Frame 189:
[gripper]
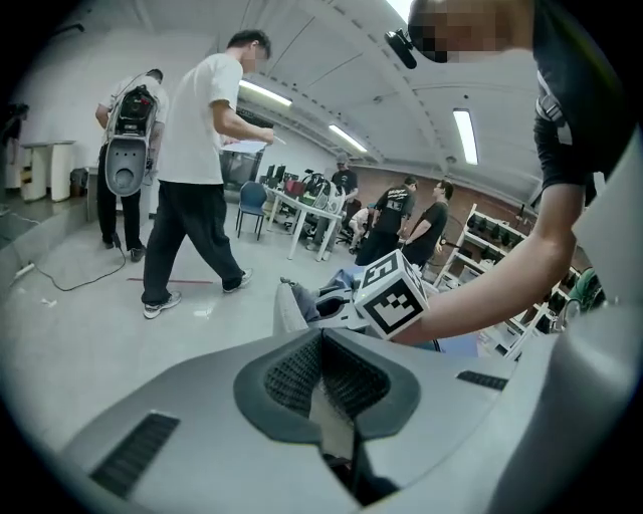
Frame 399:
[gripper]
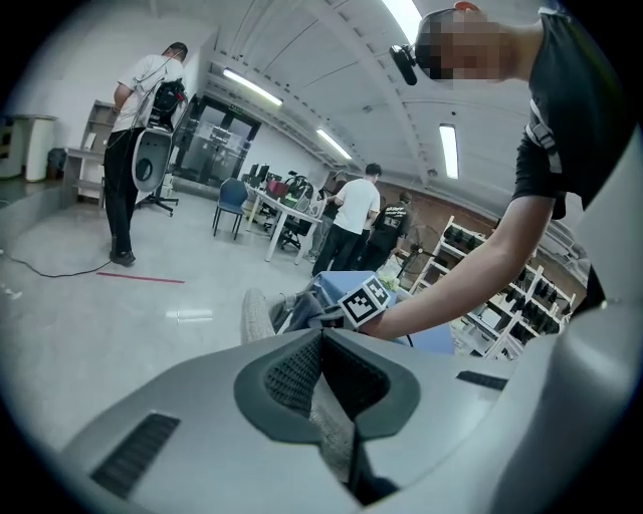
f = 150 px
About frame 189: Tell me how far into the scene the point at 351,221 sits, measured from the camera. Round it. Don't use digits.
three hundred eighty-two centimetres
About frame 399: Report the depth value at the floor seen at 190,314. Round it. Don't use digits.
seventy-nine centimetres
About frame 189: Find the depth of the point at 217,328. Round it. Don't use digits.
eighty-two centimetres
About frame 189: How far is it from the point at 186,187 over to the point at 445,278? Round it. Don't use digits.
three hundred eighty-seven centimetres
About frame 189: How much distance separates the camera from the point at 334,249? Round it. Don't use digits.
three hundred thirty-nine centimetres
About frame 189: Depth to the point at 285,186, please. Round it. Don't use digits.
two hundred thirty-eight centimetres
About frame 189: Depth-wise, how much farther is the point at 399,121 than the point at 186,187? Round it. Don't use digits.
one hundred seventy-two centimetres
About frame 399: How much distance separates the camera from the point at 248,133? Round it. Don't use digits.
three hundred sixty-seven centimetres
